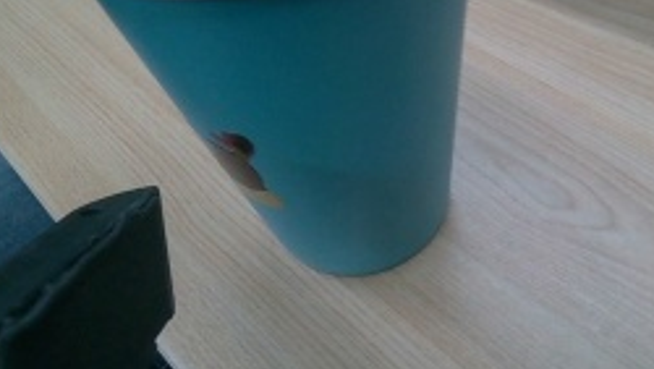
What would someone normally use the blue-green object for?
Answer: It is normally used for holding a drink.
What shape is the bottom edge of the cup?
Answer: Rounded
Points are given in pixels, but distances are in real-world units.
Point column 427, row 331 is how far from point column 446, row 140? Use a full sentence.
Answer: The distance from point column 446, row 140 to point column 427, row 331 is 55mm.
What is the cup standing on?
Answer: A light wooden surface
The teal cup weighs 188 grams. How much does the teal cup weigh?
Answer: 188 grams
